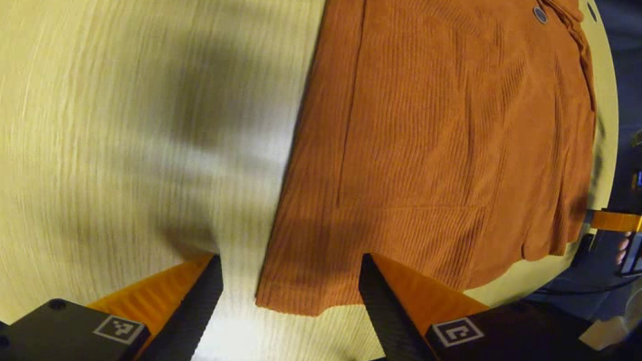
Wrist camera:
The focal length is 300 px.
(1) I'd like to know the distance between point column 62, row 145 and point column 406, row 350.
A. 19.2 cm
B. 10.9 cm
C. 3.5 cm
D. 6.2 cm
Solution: A
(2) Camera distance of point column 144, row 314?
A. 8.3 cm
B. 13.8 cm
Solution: A
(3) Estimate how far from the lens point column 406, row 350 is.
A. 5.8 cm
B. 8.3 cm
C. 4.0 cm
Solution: B
